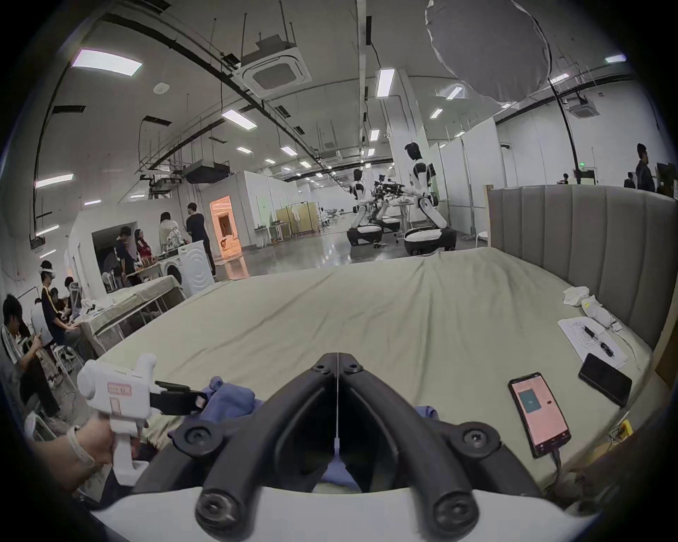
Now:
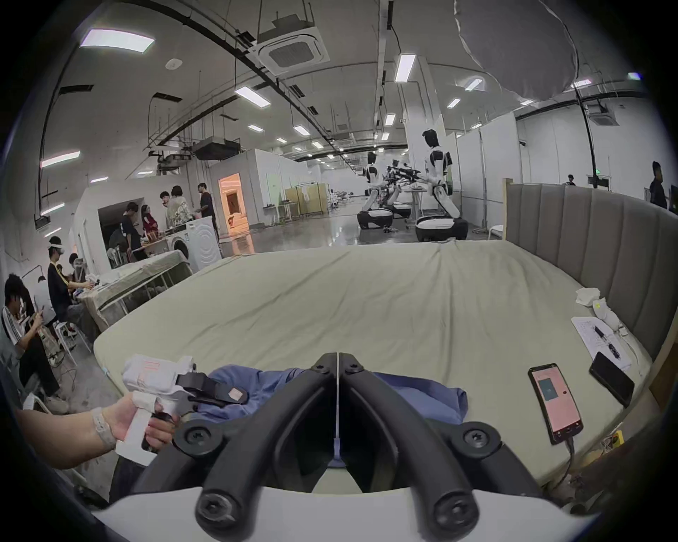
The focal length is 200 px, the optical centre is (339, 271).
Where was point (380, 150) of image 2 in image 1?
[367, 166]
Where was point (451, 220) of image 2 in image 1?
[439, 231]
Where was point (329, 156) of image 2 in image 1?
[318, 174]
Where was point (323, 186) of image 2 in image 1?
[313, 205]
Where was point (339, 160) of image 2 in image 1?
[328, 178]
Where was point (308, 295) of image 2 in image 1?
[292, 318]
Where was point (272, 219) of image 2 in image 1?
[263, 240]
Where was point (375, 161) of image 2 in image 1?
[361, 177]
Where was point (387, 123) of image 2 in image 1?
[372, 138]
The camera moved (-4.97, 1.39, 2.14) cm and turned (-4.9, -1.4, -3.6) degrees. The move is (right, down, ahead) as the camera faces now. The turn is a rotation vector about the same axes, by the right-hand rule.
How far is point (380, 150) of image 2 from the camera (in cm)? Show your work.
In image 1: (367, 166)
Lens distortion: too large to triangulate
Depth ≈ 726.9 cm
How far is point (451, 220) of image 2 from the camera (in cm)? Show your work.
In image 1: (439, 231)
Lens distortion: too large to triangulate
Depth ≈ 226.3 cm
